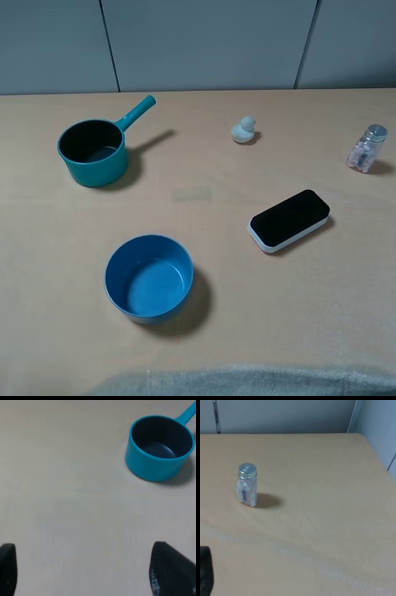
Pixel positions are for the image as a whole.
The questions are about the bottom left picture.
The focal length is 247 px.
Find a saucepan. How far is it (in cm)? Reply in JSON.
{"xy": [158, 446], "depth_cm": 49.6}
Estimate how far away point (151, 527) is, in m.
0.40
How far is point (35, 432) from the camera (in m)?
0.51
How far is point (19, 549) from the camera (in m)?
0.37
